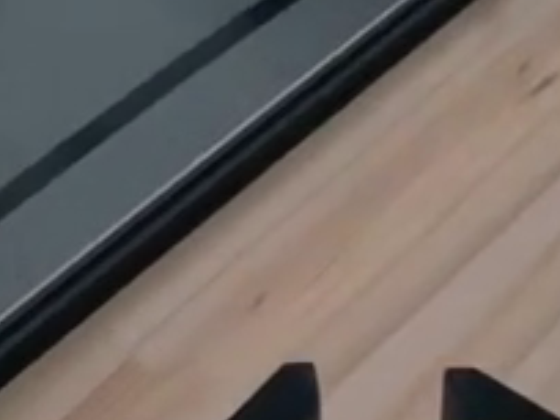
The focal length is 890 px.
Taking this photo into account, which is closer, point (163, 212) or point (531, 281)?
point (531, 281)

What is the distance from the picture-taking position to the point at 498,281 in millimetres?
446

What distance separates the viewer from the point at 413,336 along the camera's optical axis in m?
0.434

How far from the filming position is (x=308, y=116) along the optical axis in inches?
21.11

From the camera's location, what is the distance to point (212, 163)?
1.699ft

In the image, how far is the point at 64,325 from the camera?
1.541 feet

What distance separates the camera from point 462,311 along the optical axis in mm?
437

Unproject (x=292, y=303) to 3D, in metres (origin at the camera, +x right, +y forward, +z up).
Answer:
(0.007, 0.459, -0.049)

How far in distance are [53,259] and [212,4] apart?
73.1cm

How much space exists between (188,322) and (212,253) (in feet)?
0.149

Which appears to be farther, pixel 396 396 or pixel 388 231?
pixel 388 231

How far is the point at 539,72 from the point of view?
538mm

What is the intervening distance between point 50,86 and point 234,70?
404 millimetres

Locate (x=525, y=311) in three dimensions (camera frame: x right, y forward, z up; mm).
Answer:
(121, 431, -50)

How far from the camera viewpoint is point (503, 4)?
0.585m

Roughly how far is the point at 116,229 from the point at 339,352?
0.147 m

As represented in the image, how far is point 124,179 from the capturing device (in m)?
1.711

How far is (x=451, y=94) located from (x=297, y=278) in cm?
15.7

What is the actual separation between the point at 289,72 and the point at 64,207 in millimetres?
522

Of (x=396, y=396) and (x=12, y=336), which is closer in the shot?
(x=396, y=396)

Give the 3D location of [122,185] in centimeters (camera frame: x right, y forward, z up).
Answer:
(-29.8, 170.1, 4.4)
